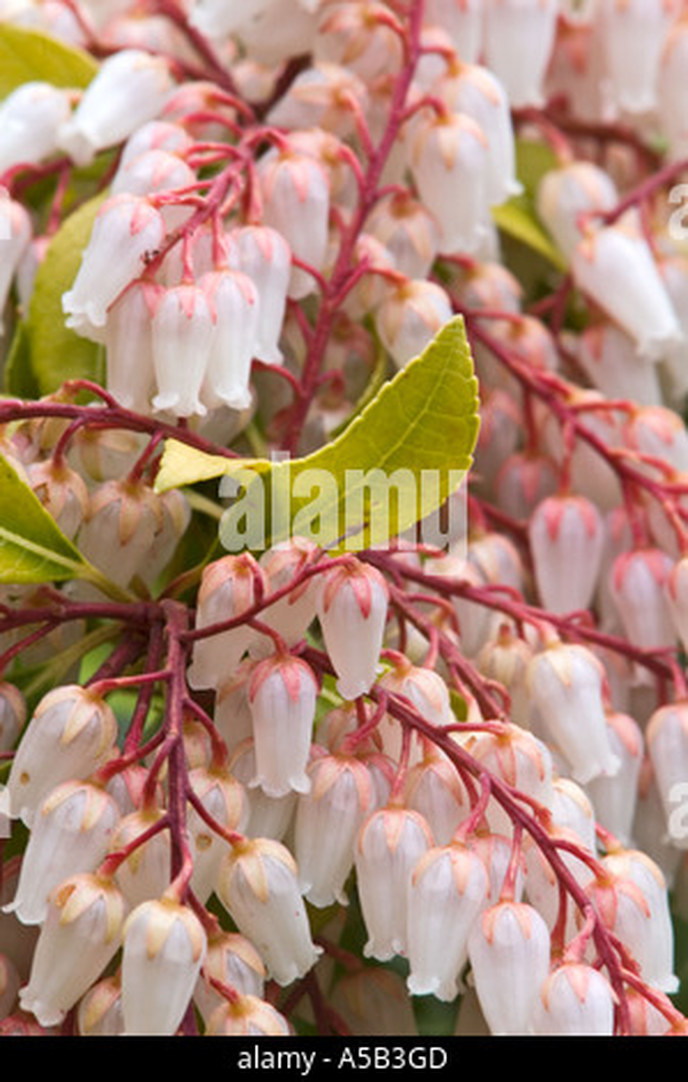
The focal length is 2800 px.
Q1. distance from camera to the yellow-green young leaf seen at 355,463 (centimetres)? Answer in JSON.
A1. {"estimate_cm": 15.9}

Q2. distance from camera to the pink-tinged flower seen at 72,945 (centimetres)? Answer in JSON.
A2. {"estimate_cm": 15.3}

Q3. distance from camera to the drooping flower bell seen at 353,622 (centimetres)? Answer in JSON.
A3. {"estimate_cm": 15.9}

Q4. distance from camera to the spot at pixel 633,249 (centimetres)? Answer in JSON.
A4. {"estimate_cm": 20.6}

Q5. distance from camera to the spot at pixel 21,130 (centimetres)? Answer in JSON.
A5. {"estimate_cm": 19.4}

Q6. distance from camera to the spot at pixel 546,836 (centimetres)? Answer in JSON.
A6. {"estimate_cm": 15.7}

